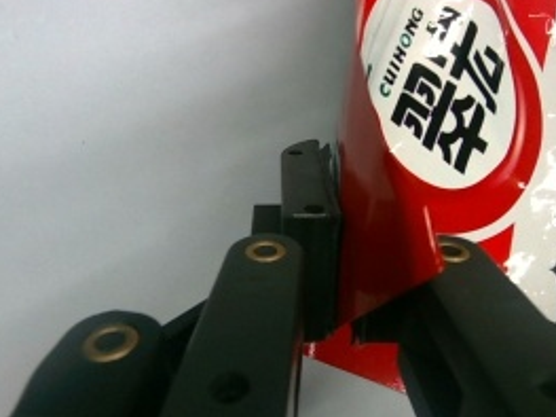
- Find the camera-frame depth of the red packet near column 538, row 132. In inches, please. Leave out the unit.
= 4.9
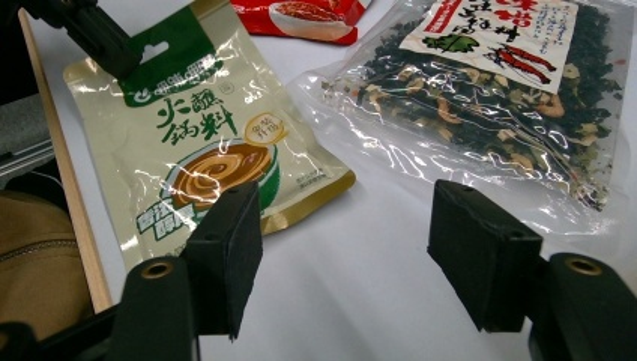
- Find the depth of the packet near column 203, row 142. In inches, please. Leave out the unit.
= 7.9
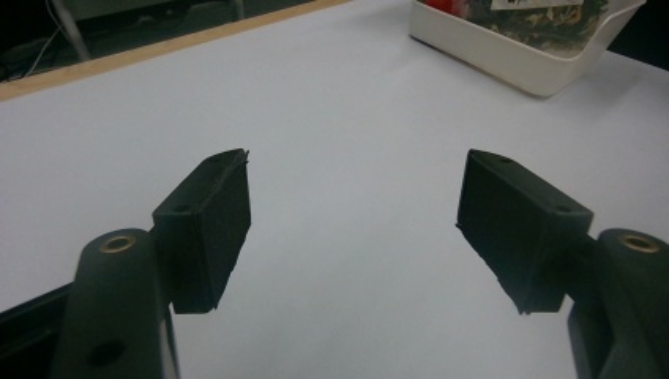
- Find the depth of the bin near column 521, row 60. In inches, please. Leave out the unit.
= 14.9
